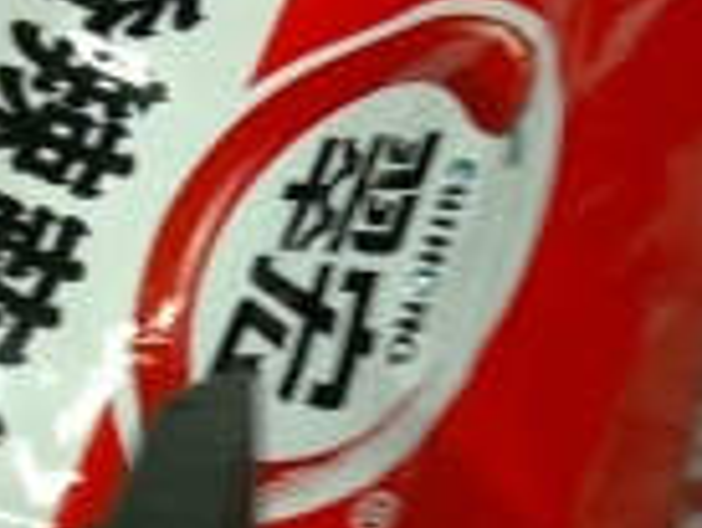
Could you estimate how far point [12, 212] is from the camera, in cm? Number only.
16.2
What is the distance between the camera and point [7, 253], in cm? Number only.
15.9
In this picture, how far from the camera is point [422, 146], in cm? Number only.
16.1
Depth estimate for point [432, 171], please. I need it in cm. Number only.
15.9
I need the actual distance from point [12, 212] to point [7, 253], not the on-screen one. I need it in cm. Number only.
0.7
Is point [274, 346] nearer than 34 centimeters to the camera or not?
yep
